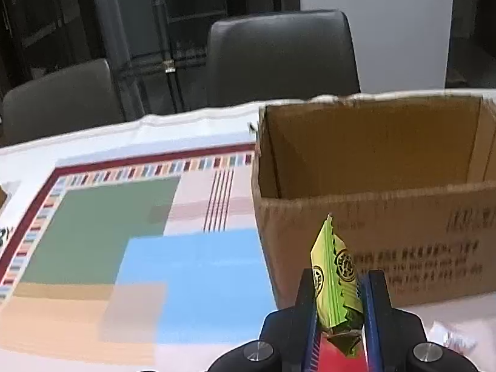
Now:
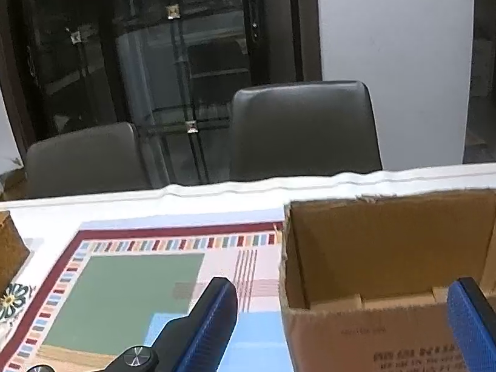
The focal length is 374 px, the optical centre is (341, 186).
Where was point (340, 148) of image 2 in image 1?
[318, 74]
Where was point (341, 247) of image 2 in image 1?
[318, 154]
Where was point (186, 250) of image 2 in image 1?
[162, 175]
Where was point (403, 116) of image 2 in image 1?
[383, 50]
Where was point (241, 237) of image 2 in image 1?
[217, 158]
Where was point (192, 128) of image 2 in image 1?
[170, 67]
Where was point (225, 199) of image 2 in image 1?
[202, 124]
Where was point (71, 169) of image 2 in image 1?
[48, 110]
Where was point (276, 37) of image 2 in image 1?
out of view
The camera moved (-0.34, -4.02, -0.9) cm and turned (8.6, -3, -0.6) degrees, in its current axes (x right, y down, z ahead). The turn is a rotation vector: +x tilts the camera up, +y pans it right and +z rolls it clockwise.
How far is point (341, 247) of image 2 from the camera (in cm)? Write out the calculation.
In image 1: (318, 154)
Lens distortion: small
Without the rotation = (318, 154) rotated by (-8.6, 3, 0.6) degrees = (338, 210)
Disparity in y = 210 − 247 = -37 px
Pixels from centre = 210 − 186 = 24 px
Depth = (focal length × move down − pixels from centre × move ahead) / disparity = (374 × (-4.02) − 24 × (-0.9)) / (-37) = (-1503.48 − (-21.6)) / (-37) = -1481.88 / (-37) = 40.1 cm
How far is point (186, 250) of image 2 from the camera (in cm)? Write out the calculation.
In image 1: (162, 175)
Lens distortion: too large to triangulate
Depth by eye ≈ 53.7 cm
